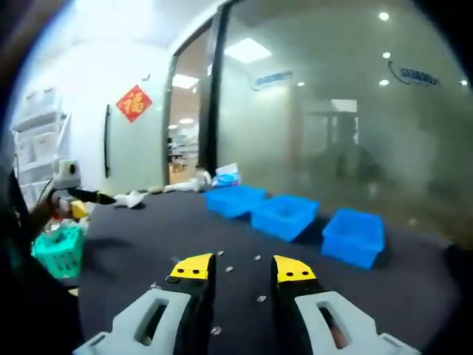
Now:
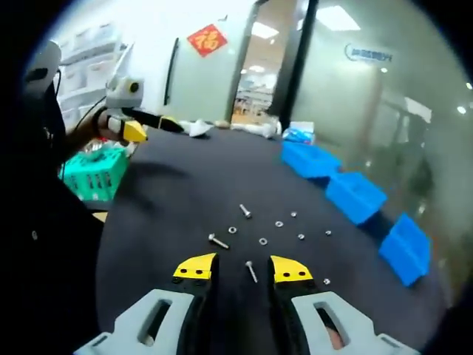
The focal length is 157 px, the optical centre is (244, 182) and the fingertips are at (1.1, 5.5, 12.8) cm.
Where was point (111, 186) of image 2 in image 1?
[77, 264]
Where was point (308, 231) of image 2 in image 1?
[236, 263]
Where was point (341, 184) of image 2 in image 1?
[264, 213]
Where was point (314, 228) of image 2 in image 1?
[243, 258]
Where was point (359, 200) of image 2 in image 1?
[286, 219]
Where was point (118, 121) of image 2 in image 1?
[66, 201]
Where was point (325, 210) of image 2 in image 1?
[253, 240]
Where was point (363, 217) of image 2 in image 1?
[295, 232]
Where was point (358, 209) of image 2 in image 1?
[287, 228]
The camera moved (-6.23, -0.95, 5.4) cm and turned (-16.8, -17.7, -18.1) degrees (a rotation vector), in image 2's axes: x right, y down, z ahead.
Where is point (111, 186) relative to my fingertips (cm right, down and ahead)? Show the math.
In image 1: (77, 264)
Lens distortion: too large to triangulate
Depth ≈ 17.7 cm
Right of the camera ≈ -20.3 cm
Down from the camera ≈ 0.6 cm
Offset = (right, down, depth) - fingertips = (-20.3, 0.6, 17.7) - (1.1, 5.5, 12.8) = (-21.4, -4.9, 4.9) cm
Between the fingers? no
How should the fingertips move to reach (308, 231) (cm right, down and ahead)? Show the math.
In image 1: (236, 263)
Lens distortion: too large to triangulate
Depth ≈ 21.5 cm
Right of the camera ≈ 9.7 cm
Down from the camera ≈ 7.4 cm
Offset = (right, down, depth) - fingertips = (9.7, 7.4, 21.5) - (1.1, 5.5, 12.8) = (8.6, 1.9, 8.7) cm
Between the fingers? no
